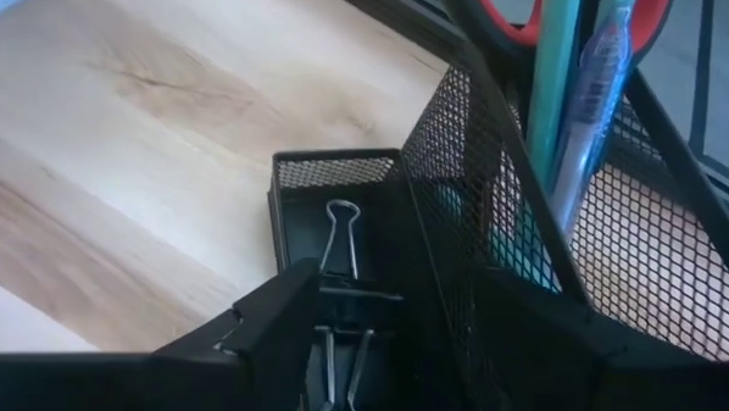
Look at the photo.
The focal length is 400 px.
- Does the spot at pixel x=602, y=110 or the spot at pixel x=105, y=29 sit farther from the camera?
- the spot at pixel x=105, y=29
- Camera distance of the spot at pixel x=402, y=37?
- 10 inches
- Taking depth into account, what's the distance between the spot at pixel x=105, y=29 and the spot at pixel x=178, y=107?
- 2 inches
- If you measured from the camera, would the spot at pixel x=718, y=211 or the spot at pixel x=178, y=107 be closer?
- the spot at pixel x=718, y=211
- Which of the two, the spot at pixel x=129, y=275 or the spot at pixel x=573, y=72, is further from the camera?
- the spot at pixel x=129, y=275
